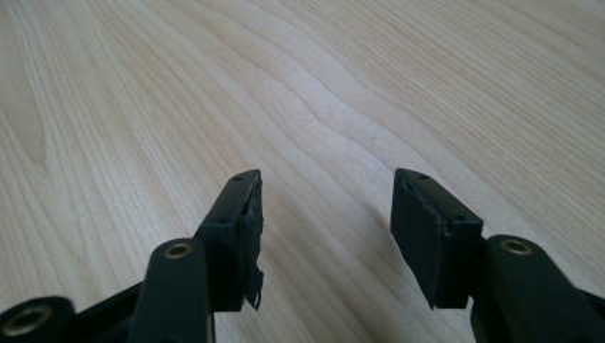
Q1. The spot at pixel [360, 186]: less than 0.2 metres from camera? (yes/no)
A1. yes

Q2. The spot at pixel [294, 235]: less than 0.09 metres from camera? (yes/no)
A2. no

Q3. The spot at pixel [112, 229]: less than 0.3 metres from camera? (yes/no)
A3. yes

Q4. The spot at pixel [512, 253]: less than 0.13 metres from camera? (yes/no)
A4. yes

Q5. The spot at pixel [103, 173]: less than 0.07 metres from camera? (yes/no)
A5. no

Q6. The spot at pixel [567, 120]: less than 0.19 metres from camera? (yes/no)
A6. yes

Q7. how far away is the spot at pixel [149, 135] from the camera in this shot
A7. approx. 0.136 metres

